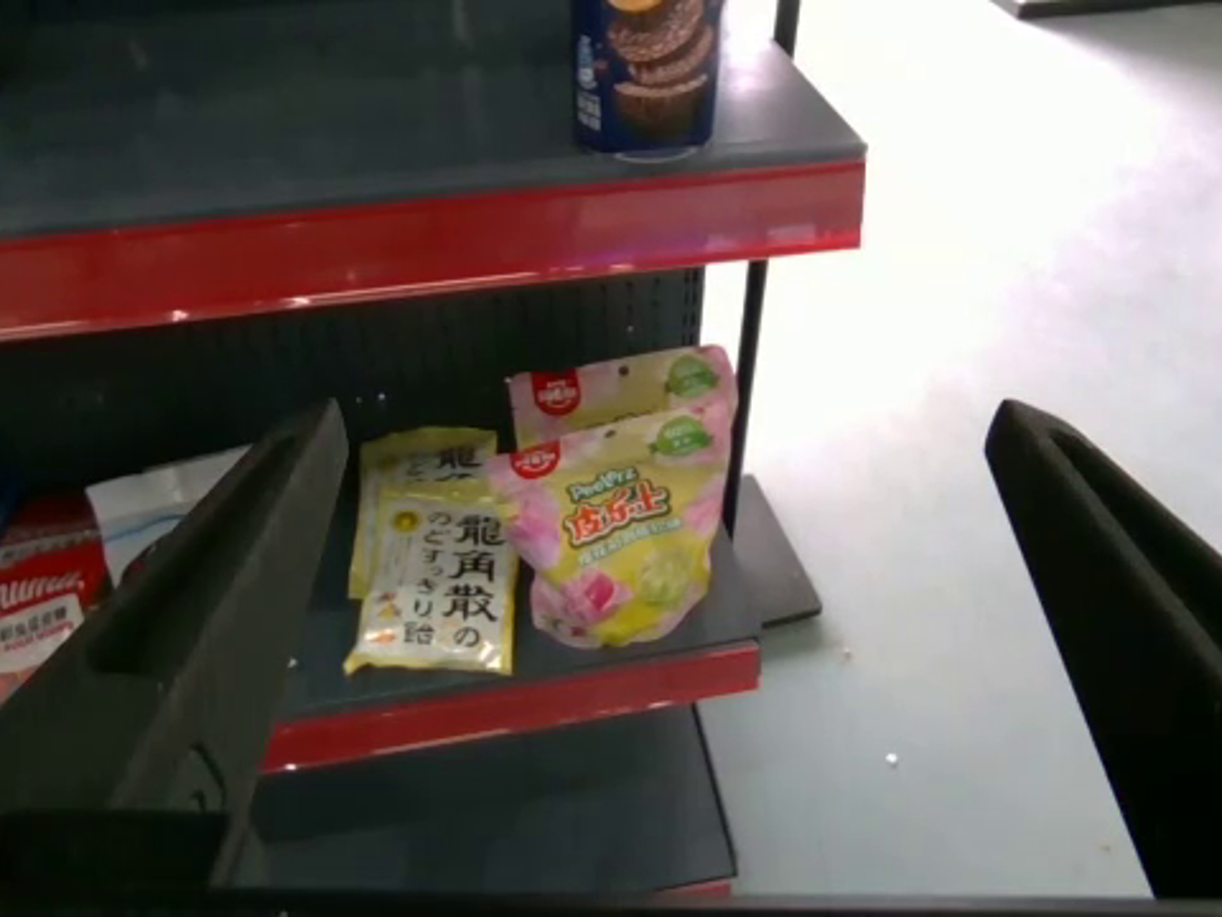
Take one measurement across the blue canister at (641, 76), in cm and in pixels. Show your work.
True size ~ 6.2 cm
Opposite edges: (576, 76), (716, 76)
Size in the image = 716 - 576 = 140 px
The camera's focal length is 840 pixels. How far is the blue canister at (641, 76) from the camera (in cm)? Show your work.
Depth = focal length * true size / size in the image = 840 * 6.2 / 140 = 37.2 cm
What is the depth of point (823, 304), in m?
2.01
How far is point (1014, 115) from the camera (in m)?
2.65
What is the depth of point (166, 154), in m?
0.40
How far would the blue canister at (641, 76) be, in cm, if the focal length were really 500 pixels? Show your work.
Depth = focal length * true size / size in the image = 500 * 6.2 / 140 = 22.1 cm
